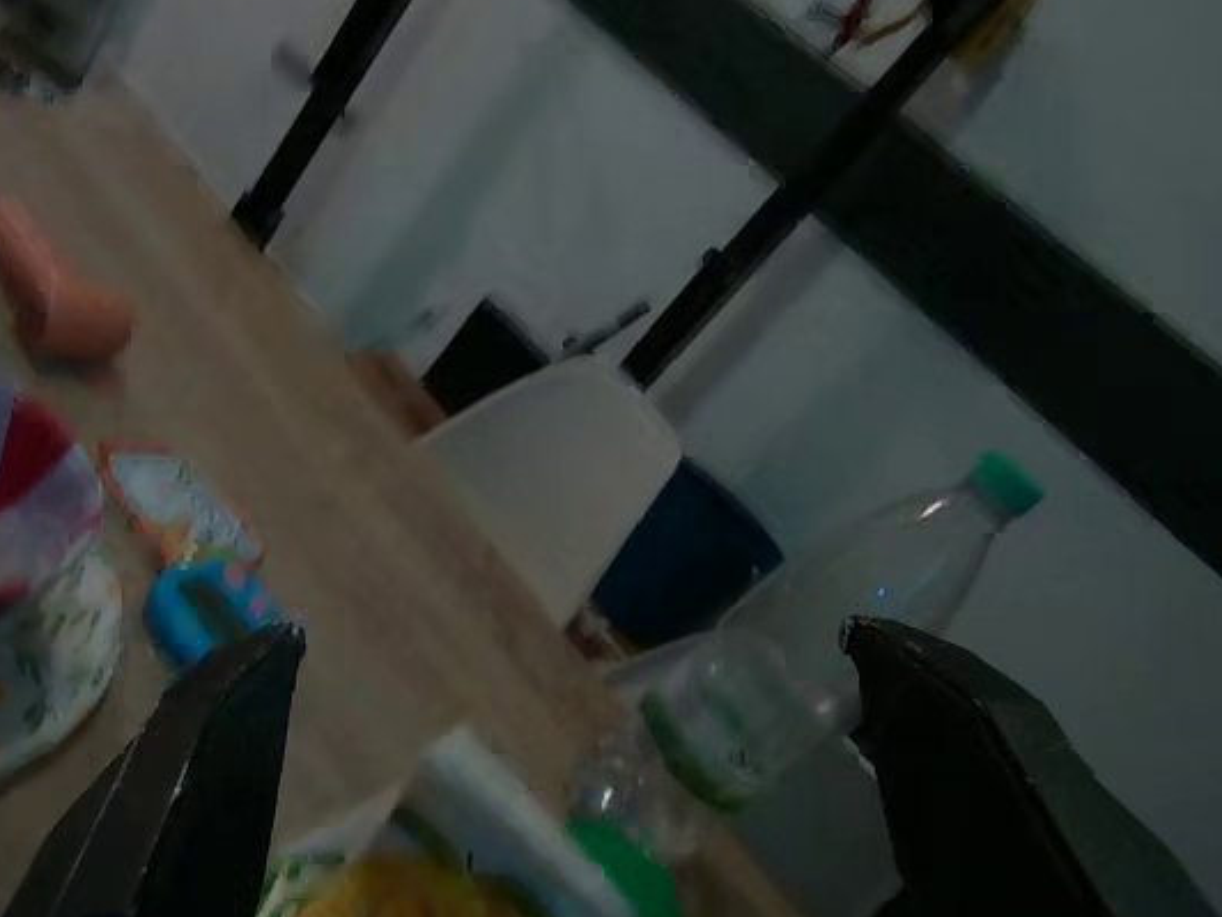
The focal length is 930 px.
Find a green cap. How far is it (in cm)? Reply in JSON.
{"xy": [1000, 474], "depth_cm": 41.9}
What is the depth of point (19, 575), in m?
0.355
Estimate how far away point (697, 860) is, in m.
0.577
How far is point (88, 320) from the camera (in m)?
0.509
